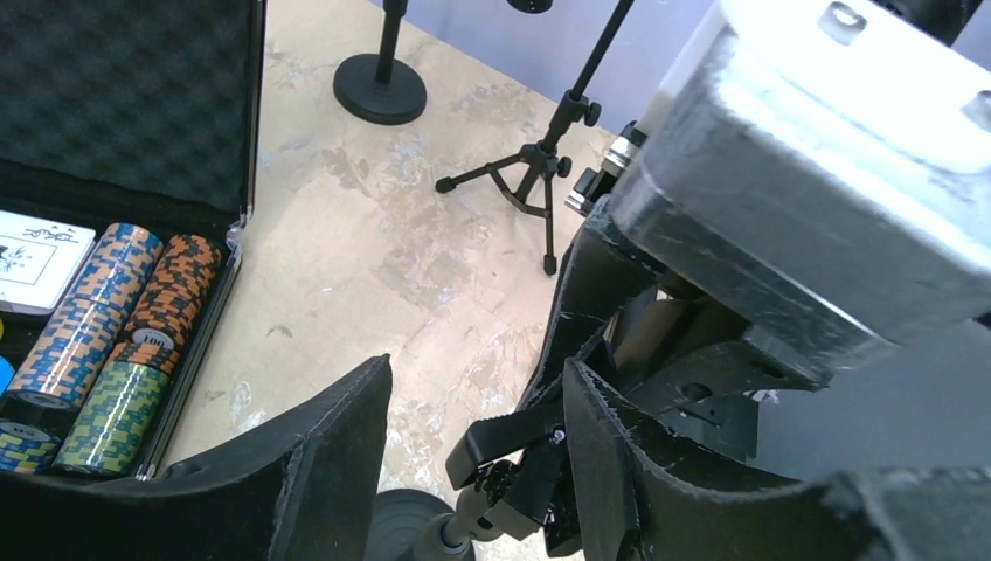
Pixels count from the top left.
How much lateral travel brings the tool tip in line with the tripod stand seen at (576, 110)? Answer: For the tripod stand seen at (576, 110): 7.4 cm to the right.
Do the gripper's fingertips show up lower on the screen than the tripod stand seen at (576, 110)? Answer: Yes.
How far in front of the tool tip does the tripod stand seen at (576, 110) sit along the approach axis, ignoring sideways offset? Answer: 33.1 cm along the approach axis.
